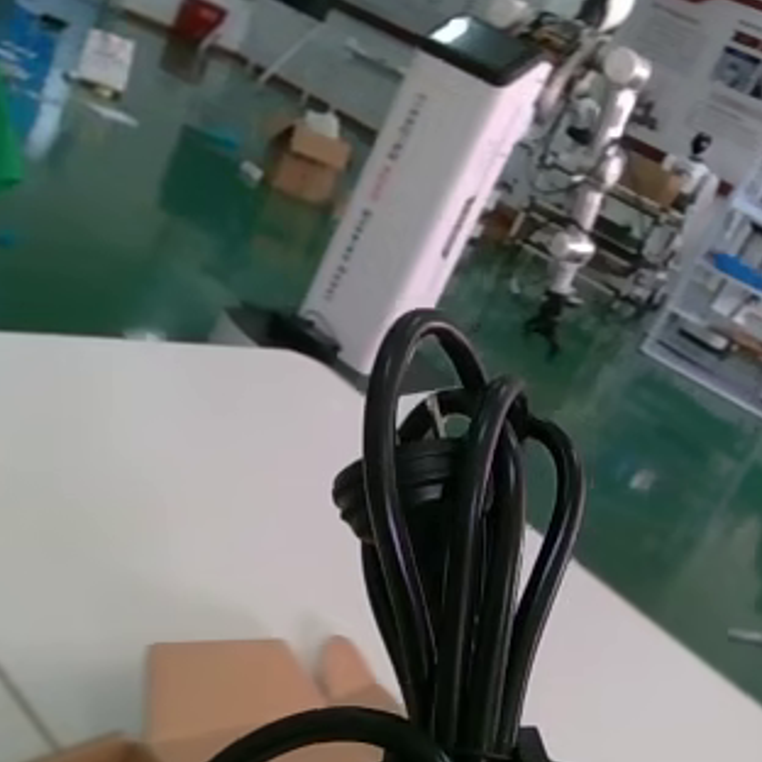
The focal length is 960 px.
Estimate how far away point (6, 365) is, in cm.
78.2
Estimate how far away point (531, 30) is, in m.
2.630
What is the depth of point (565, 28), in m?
2.676
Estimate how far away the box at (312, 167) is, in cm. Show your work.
Physical span ≈ 47.4 cm
Opposite edges: (269, 149), (339, 178)
Span in pixels = √((339 - 269)² + (178 - 149)²) = 76 px
Depth = focal length · physical span / span in pixels = 960 · 47.4 / 76 = 598.7 cm
